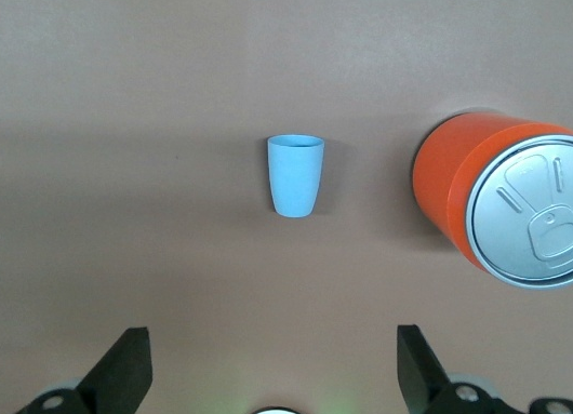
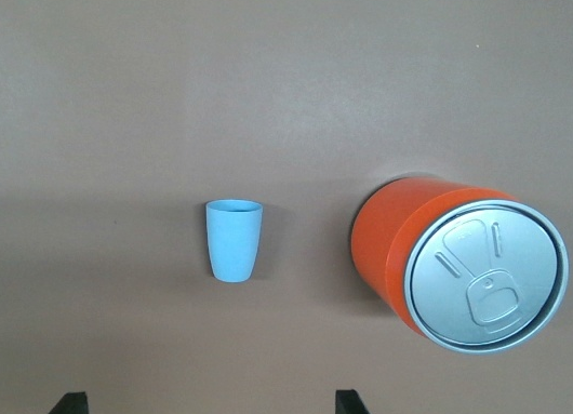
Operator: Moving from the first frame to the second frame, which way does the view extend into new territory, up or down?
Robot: up
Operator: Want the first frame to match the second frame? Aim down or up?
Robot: up
